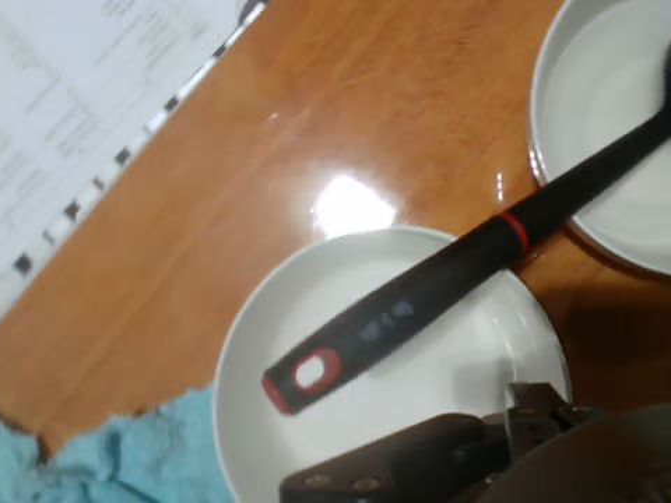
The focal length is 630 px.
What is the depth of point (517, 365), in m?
0.368
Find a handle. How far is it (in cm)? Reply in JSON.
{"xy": [403, 306], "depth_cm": 25.7}
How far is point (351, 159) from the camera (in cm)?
40.2
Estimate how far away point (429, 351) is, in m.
0.389
